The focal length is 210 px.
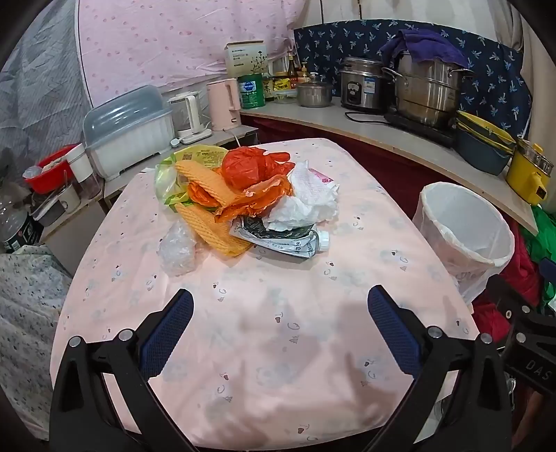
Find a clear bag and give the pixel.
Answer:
(177, 249)

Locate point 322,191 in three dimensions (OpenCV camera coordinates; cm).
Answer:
(7.3, -5.6, 34.5)

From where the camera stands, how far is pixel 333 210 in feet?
1.051

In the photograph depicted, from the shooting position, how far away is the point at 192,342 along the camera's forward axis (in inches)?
8.24

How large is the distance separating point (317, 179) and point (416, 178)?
446 mm

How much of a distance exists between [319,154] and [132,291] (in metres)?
0.517

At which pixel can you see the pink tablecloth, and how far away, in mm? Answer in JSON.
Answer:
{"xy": [263, 333], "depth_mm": 215}

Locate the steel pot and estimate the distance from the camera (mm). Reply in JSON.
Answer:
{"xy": [425, 92], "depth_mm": 482}

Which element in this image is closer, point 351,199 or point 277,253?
point 277,253

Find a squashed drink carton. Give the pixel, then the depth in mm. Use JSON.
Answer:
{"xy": [288, 239], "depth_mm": 268}

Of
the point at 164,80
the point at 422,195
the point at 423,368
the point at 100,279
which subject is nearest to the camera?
the point at 423,368

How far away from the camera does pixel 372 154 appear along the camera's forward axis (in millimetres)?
675

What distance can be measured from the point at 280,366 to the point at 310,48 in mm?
1566

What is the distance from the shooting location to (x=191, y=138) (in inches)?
32.02

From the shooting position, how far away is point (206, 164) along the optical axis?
0.415 meters

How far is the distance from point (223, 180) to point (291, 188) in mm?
123

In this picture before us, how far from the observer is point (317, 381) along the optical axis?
0.169 meters

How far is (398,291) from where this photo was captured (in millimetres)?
230

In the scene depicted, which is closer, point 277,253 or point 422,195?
point 277,253

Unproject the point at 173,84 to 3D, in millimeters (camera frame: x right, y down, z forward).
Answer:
(-523, -703, 801)

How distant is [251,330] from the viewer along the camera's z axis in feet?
0.717
